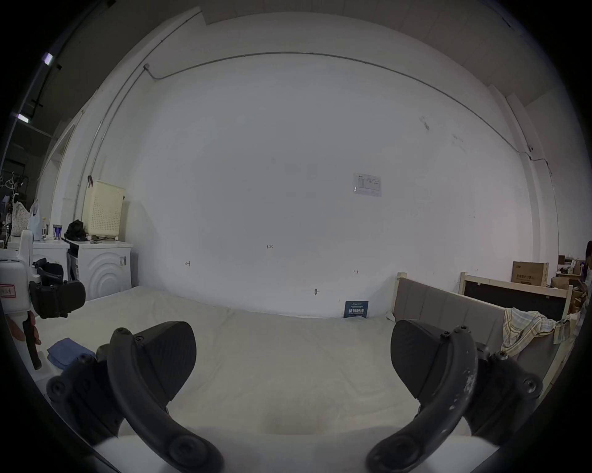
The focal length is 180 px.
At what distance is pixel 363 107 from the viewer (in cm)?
121.5

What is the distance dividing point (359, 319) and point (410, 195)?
3.384ft

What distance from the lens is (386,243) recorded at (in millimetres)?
1172

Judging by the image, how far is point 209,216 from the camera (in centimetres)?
118.6

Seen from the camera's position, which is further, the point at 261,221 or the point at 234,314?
the point at 261,221

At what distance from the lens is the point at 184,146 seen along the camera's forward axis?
1.214 metres

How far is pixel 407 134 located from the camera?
47.59 inches

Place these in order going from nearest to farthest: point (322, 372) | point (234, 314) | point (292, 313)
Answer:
point (322, 372)
point (234, 314)
point (292, 313)

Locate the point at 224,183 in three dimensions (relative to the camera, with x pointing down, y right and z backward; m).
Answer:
(-0.395, -0.536, -1.197)

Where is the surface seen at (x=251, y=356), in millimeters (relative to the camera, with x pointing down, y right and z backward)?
(491, -182, -593)

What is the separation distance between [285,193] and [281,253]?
41.1cm

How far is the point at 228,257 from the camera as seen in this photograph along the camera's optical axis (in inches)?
46.06

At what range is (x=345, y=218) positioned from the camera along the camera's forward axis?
1.182 m

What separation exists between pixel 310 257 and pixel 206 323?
771mm

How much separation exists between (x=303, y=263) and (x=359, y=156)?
912mm

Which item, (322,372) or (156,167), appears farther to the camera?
(156,167)

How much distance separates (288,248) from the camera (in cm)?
117.2

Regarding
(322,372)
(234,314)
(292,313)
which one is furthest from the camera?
(292,313)

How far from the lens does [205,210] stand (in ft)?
3.901

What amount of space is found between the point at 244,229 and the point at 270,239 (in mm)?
194

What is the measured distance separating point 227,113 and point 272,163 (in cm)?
70.0

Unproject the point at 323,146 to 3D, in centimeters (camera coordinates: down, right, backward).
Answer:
(-68.5, 20.7, -120.4)
